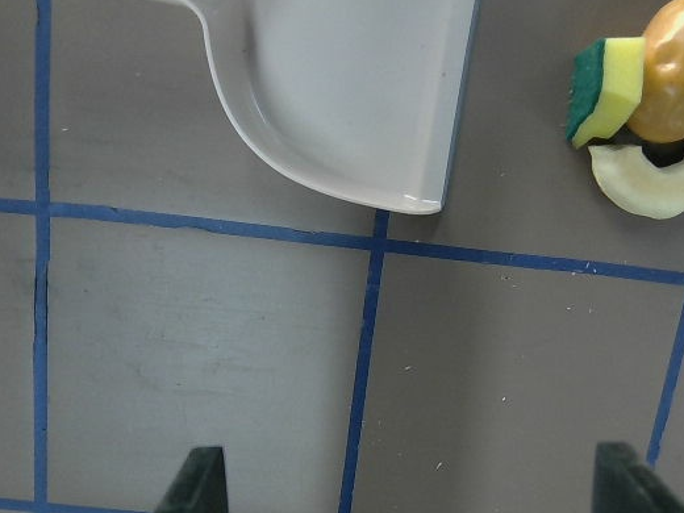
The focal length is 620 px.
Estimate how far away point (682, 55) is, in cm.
38.0
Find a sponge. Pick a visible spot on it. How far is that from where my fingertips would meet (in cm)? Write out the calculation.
Where the fingertips would meet: at (409, 450), depth ≈ 15.9 cm
Sponge: at (608, 75), depth ≈ 38.4 cm
Ahead = object depth - fingertip depth = 38.4 - 15.9 = 22.5 cm
Right of the fingertips ≈ 14.0 cm
Down from the fingertips ≈ -18.0 cm
Straight-line distance = √(ahead² + right² + down²) = √(22.5² + 14.0² + (-18.0)²) = 32.0 cm
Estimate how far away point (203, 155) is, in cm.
42.8
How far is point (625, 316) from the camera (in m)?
0.47
